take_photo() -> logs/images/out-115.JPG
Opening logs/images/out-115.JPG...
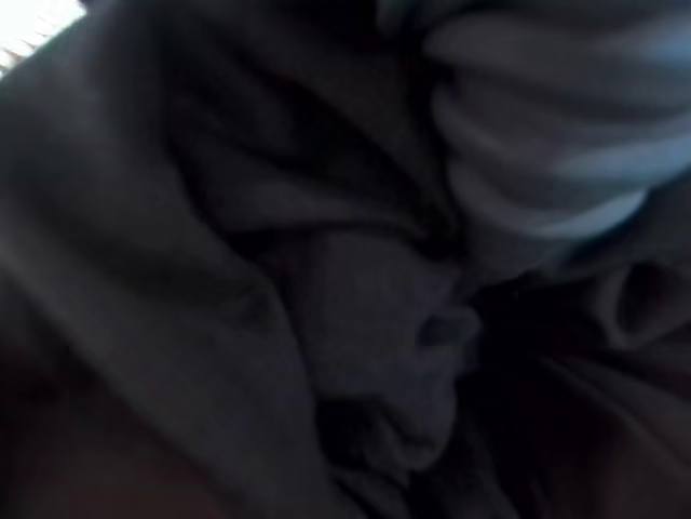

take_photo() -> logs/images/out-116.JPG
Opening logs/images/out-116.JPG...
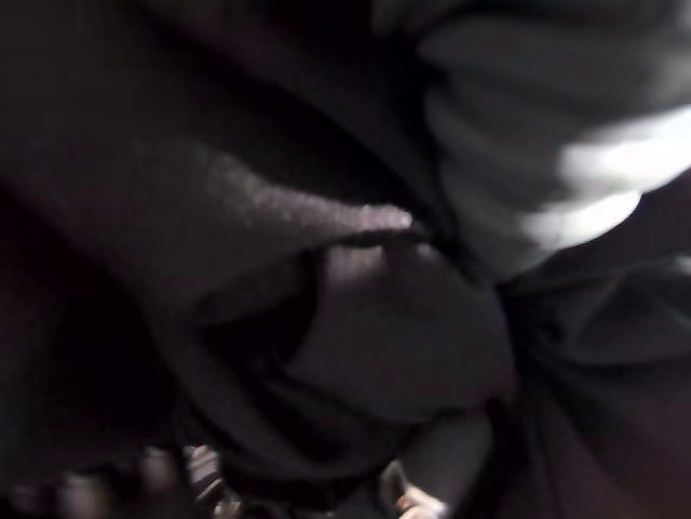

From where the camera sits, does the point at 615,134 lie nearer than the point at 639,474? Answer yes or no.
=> yes
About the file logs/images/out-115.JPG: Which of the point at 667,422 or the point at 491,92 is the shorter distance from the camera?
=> Should be the point at 491,92.
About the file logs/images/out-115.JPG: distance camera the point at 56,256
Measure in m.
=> Maybe 0.068 metres.
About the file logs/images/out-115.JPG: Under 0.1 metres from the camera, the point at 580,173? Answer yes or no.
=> yes
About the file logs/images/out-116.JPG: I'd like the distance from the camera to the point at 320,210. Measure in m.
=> Estimated at 0.064 metres.
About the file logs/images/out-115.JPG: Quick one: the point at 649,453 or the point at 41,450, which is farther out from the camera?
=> The point at 649,453 is further away.
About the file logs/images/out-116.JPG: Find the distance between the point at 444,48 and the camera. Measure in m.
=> 0.052 metres.
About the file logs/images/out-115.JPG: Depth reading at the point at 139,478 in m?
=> 0.067 metres from the camera.
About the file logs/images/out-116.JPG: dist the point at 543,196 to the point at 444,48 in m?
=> approx 0.030 metres
